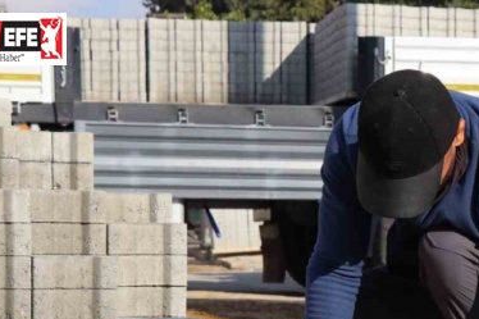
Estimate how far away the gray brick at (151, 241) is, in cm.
578.9
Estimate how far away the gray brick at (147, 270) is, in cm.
584.2
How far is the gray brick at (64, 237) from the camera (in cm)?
563.7
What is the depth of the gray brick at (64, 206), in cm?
564.5
